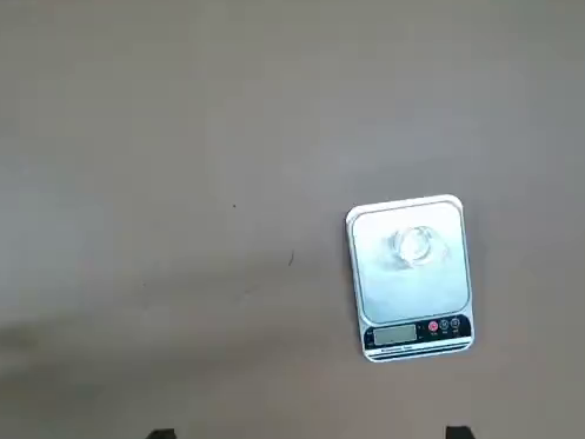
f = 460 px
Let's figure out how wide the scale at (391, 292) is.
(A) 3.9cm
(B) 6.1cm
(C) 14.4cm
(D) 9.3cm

C

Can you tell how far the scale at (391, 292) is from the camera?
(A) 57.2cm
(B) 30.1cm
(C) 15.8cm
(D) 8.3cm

A

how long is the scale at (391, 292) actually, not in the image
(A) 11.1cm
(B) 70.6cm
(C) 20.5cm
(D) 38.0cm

C

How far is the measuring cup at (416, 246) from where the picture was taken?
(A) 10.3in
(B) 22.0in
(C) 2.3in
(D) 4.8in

B

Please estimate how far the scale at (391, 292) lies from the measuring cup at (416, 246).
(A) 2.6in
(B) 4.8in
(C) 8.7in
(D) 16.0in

A

